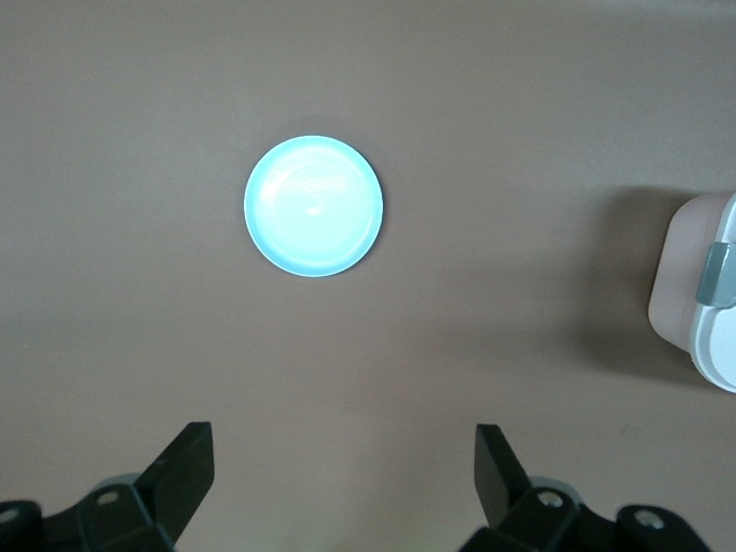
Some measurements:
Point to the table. (345, 472)
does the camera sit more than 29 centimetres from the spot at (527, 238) yes
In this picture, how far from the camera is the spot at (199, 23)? 57.8 centimetres
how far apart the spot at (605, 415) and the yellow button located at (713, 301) This image doesn't seem to have a yellow button in it.
